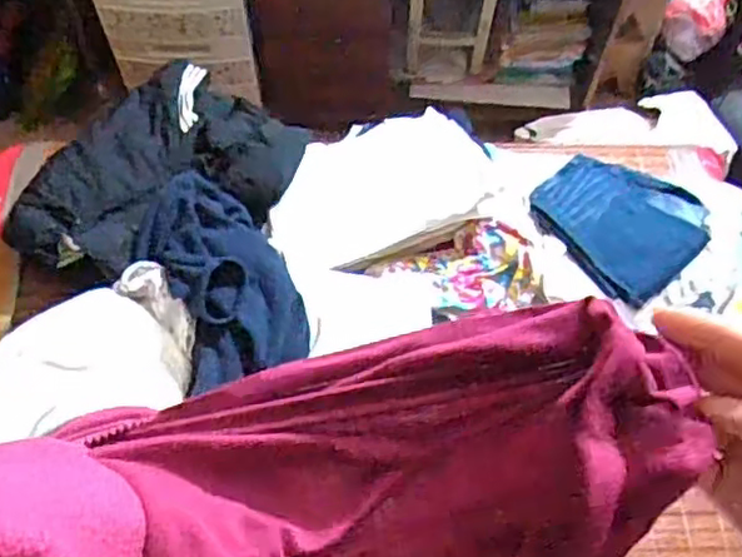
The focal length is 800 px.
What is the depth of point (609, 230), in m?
1.50
